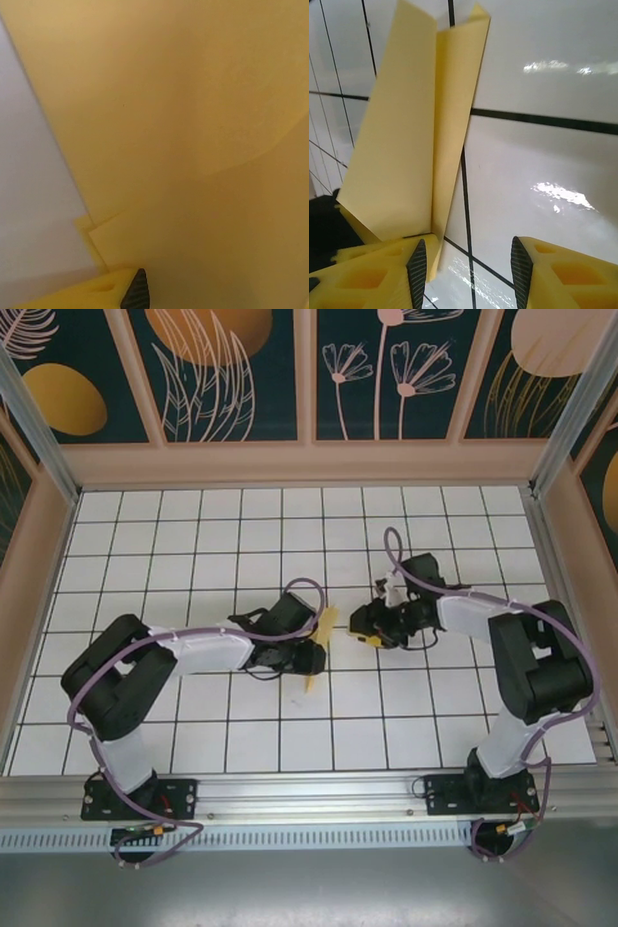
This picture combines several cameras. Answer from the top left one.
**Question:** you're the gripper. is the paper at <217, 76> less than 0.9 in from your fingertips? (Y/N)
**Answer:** N

